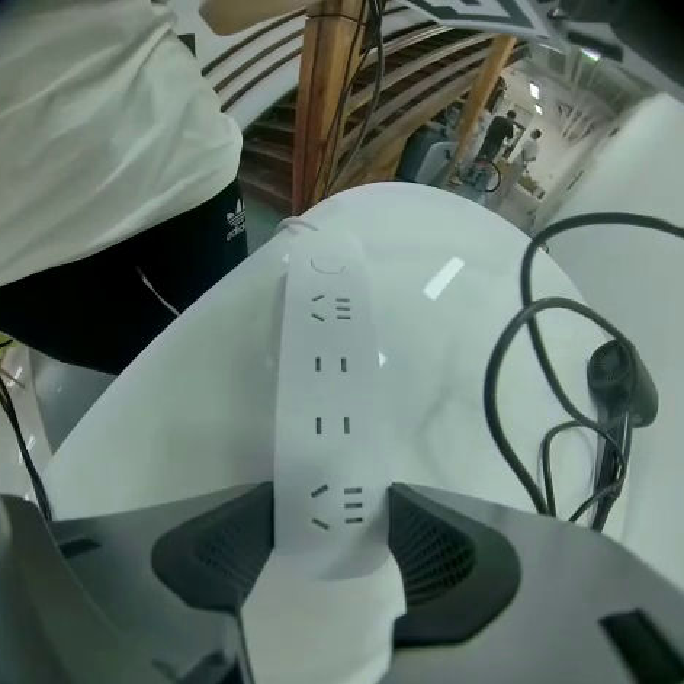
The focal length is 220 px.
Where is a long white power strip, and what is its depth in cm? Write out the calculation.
Pixel: (331, 420)
Opposite edges: (278, 404), (381, 404)
Apparent size = 381 - 278 = 103 px
Real size ≈ 5.3 cm
Depth = focal length * real size / apparent size = 220 * 5.3 / 103 = 11.3 cm
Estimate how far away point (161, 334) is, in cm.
13.4
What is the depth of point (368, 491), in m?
0.100
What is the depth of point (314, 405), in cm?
10.8
